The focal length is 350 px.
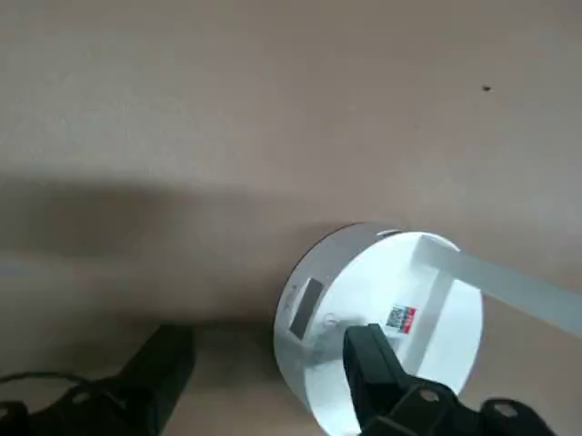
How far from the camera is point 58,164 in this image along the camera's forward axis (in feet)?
0.459

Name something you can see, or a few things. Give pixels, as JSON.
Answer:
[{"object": "white foldable desk lamp", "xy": [378, 319]}]

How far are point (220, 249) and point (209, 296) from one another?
0.024 meters

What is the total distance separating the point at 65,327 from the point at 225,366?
75mm

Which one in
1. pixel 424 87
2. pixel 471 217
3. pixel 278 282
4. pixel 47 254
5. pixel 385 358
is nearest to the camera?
pixel 385 358

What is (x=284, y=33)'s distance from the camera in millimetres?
172

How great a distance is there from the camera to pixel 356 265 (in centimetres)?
16.2

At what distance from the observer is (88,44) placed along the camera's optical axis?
139 mm

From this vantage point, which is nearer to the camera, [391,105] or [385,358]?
[385,358]

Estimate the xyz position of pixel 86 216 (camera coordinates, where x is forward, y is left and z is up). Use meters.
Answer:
(0.146, 0.086, 0.002)

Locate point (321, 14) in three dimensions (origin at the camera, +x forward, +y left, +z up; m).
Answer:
(0.179, -0.014, 0.107)

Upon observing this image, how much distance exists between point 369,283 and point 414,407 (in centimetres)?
8.2

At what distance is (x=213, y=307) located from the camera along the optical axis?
17.3cm

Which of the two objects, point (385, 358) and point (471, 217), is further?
point (471, 217)

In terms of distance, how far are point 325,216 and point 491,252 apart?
0.476ft

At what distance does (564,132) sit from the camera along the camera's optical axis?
0.911ft

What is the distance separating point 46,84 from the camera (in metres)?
0.135

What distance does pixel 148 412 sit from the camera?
3.73 inches
